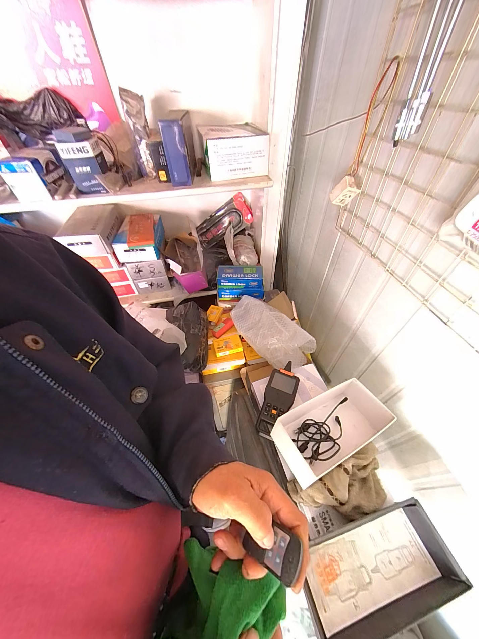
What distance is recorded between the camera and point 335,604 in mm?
355

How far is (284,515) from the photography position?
22.1 cm

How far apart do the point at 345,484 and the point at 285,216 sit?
3.257ft

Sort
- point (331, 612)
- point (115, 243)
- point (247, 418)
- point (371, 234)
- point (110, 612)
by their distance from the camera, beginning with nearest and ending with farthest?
point (110, 612)
point (331, 612)
point (371, 234)
point (247, 418)
point (115, 243)

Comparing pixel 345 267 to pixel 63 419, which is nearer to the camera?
pixel 63 419

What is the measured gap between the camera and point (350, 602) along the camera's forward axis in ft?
1.166

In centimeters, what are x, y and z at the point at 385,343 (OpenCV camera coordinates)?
(38.5, 6.2, 56.8)

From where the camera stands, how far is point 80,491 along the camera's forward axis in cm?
15.4

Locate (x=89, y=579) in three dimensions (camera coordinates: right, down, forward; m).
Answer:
(-0.116, 0.202, 0.167)

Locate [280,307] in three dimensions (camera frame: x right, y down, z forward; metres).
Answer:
(0.160, -0.045, 0.844)

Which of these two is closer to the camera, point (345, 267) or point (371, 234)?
point (371, 234)

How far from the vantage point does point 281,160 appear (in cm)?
73.5

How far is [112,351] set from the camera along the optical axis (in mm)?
221

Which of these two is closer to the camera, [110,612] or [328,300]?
[110,612]

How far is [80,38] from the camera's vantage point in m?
0.505

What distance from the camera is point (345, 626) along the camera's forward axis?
0.340 m

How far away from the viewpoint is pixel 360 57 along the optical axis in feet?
1.526

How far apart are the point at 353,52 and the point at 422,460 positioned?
0.950 meters

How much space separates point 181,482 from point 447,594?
18.32 inches

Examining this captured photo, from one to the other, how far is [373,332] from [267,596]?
0.574 m

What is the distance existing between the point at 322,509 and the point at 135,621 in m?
0.391

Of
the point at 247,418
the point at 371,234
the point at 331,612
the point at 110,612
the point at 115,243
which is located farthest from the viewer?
the point at 115,243

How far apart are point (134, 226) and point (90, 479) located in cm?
81.4
